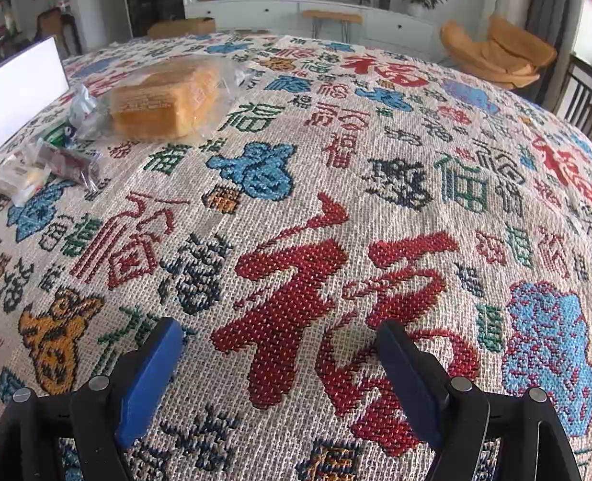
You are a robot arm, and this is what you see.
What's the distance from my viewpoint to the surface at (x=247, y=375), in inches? 4.1 in.
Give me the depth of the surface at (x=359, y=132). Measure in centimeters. 21.2 cm.
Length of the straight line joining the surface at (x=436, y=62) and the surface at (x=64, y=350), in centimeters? 286.8 cm.
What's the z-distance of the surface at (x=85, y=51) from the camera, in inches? 105.0 in.
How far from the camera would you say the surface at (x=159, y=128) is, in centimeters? 18.8 cm.
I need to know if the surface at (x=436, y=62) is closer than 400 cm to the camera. Yes.
